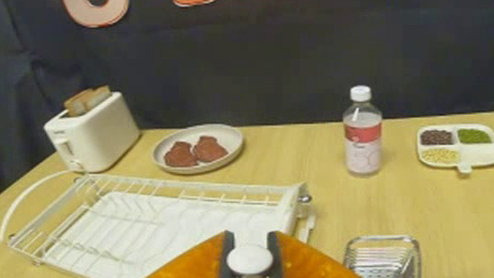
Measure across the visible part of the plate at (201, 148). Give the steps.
True span: about 20.2 cm
Edge pixels: (154, 160), (243, 138)
Apparent span = sqrt((243 - 154)^2 + (160 - 138)^2) = 92 px
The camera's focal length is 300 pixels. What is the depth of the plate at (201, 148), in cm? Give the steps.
Depth = focal length * true span / apparent span = 300 * 20.2 / 92 = 65.9 cm
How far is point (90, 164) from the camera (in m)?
0.628
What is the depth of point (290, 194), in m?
0.396
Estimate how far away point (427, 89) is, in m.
0.593
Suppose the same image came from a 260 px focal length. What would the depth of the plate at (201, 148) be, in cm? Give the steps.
Depth = focal length * true span / apparent span = 260 * 20.2 / 92 = 57.1 cm
